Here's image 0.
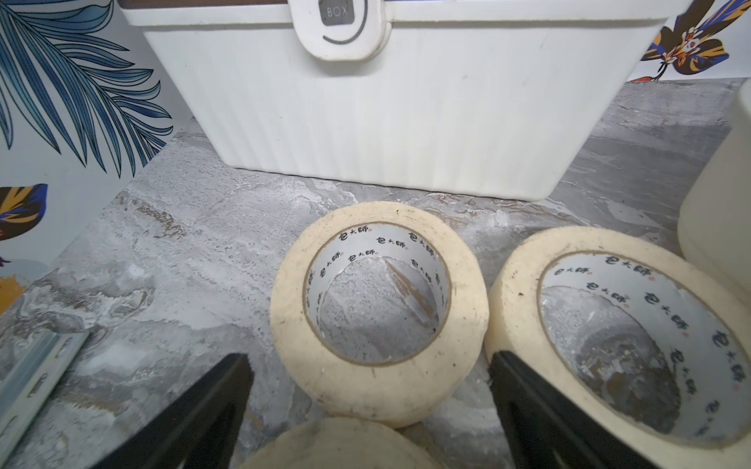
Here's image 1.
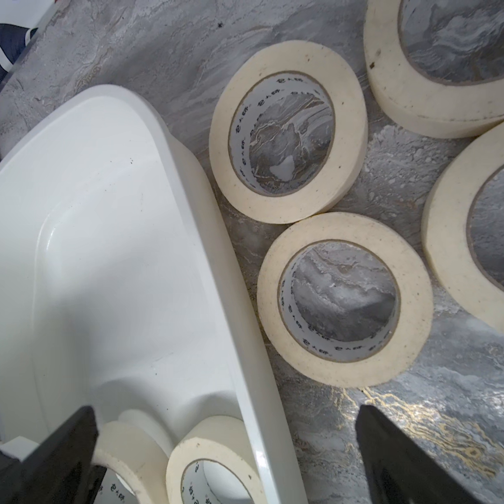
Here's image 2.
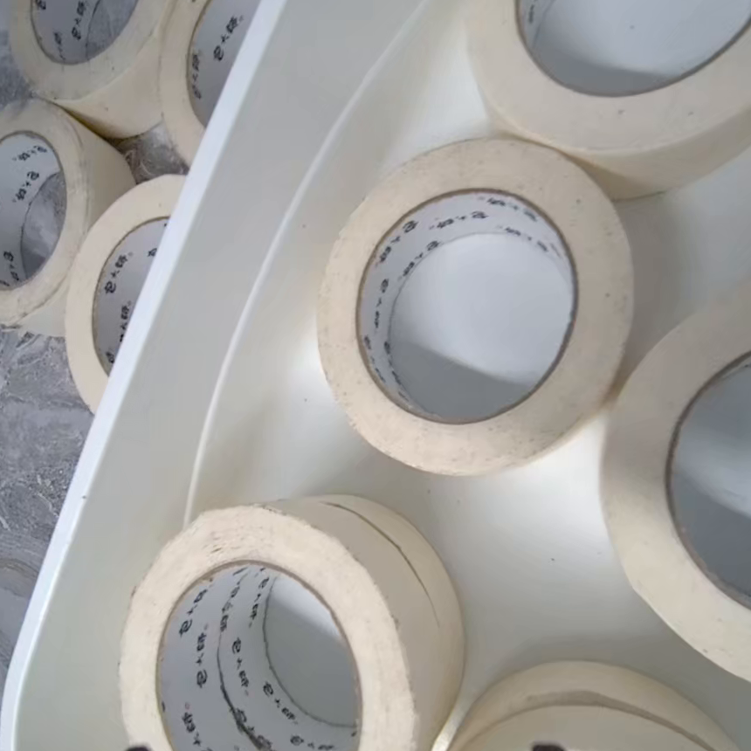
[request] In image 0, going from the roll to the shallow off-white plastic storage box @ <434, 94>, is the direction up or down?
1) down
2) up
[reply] 2
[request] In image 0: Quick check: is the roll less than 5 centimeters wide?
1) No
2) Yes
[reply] 1
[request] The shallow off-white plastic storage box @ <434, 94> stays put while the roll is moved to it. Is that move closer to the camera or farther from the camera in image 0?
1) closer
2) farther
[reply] 2
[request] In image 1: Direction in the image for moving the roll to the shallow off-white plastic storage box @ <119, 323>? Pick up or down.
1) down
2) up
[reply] 1
